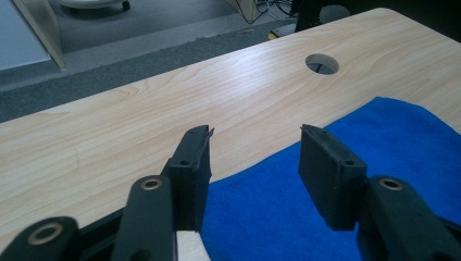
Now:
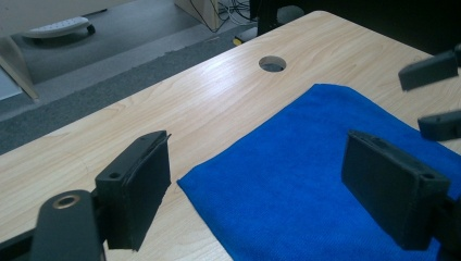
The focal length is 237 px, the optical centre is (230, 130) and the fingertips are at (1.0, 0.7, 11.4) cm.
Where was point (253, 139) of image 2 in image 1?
[291, 157]
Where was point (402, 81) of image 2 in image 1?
out of view
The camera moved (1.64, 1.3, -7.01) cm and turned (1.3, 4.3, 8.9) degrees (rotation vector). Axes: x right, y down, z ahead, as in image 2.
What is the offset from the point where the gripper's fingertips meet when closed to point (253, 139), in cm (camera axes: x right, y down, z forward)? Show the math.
In image 1: (291, 157)
Lens distortion: small
With the camera's turn undone = (291, 157) rotated by (-1.3, -4.3, -8.9) degrees = (276, 154)
Shift in x = 276 - 253 = 23 px
Pixels from centre = 276 - 230 = 46 px
Depth = (focal length * move right - pixels from centre * move ahead) / shift = (237 * 1.64 - 46 * (-7.01)) / 23 = (388.68 - (-322.46)) / 23 = 711.14 / 23 = 30.9 cm
Right of the camera = (x - centre x) * depth / focal length = (253 - 230) * 30.9 / 237 = 3.0 cm
Down from the camera = (y - centre y) * depth / focal length = (139 - 130) * 30.9 / 237 = 1.2 cm
Offset = (right, down, depth) - fingertips = (3.0, 1.2, 30.9) - (1.0, 0.7, 11.4) = (2.0, 0.5, 19.5) cm
Is that point where the fingertips would close? no
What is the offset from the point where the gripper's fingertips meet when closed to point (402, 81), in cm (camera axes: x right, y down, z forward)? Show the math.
In image 1: out of view, so can't triangulate
Depth ≈ 21.6 cm
Right of the camera ≈ 15.9 cm
Down from the camera ≈ -4.6 cm
Offset = (right, down, depth) - fingertips = (15.9, -4.6, 21.6) - (1.0, 0.7, 11.4) = (14.9, -5.3, 10.2) cm
Is that point where the fingertips would close? no
